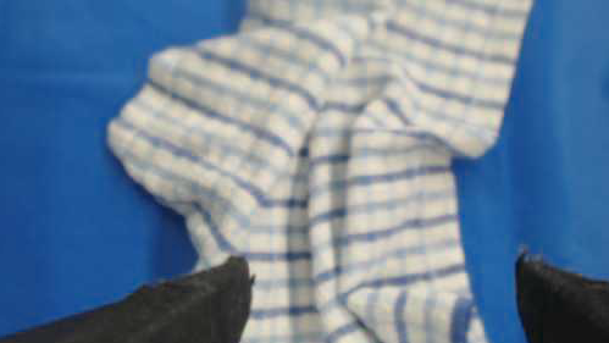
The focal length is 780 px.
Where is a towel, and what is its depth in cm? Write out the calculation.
Pixel: (302, 137)
Edge pixels: (117, 157), (455, 196)
Size in the image = sqrt((455 - 117)^2 + (196 - 157)^2) = 340 px
True size: about 17.8 cm
Depth = focal length * true size / size in the image = 780 * 17.8 / 340 = 40.8 cm
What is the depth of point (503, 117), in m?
0.432
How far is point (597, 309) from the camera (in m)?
0.122
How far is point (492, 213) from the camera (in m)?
0.417
